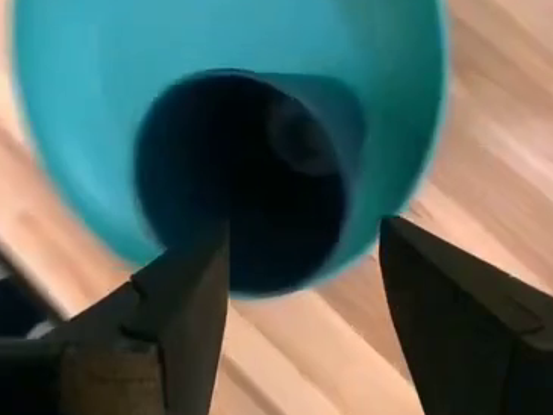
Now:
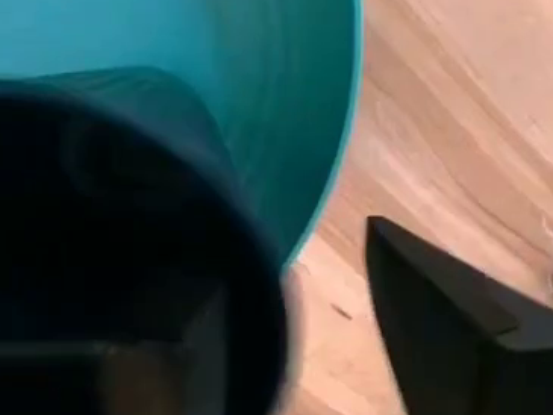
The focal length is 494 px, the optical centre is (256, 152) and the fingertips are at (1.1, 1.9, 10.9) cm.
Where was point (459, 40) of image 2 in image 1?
out of view
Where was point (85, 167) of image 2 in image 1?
[281, 141]
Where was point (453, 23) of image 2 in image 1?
[550, 24]
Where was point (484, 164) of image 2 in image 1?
out of view
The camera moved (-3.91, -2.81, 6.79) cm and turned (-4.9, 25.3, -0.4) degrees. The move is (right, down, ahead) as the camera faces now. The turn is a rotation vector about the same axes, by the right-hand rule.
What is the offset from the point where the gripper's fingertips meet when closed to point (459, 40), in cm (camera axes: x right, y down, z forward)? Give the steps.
In image 1: out of view, so can't triangulate
Depth ≈ 16.0 cm
Right of the camera = (x - centre x) · depth / focal length = (459 - 256) · 16.0 / 494 = 6.6 cm
Down from the camera = (y - centre y) · depth / focal length = (40 - 152) · 16.0 / 494 = -3.6 cm
From the fingertips = (right, down, depth) - fingertips = (6.6, -3.6, 16.0) - (1.1, 1.9, 10.9) = (5.5, -5.5, 5.1) cm
Between the fingers? no
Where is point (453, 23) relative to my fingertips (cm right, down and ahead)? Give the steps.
In image 1: (550, 24)
Lens distortion: small
Corrected for the turn = (550, 24) rotated by (4.9, -25.3, 0.4) degrees = (307, 0)
Disparity in x = 307 - 453 = -146 px
Pixels from centre = 307 - 256 = 51 px
Depth = (focal length · move right - pixels from centre · move ahead) / disparity = (494 · (-3.91) - 51 · 6.79) / (-146) = (-1931.54 - 346.29) / (-146) = -2277.83 / (-146) = 15.6 cm
Right of the camera = (x - centre x) · depth / focal length = (453 - 256) · 15.6 / 494 = 6.2 cm
Down from the camera = (y - centre y) · depth / focal length = (23 - 152) · 15.6 / 494 = -4.1 cm
From the fingertips = (right, down, depth) - fingertips = (6.2, -4.1, 15.6) - (1.1, 1.9, 10.9) = (5.1, -6.0, 4.7) cm
Between the fingers? no
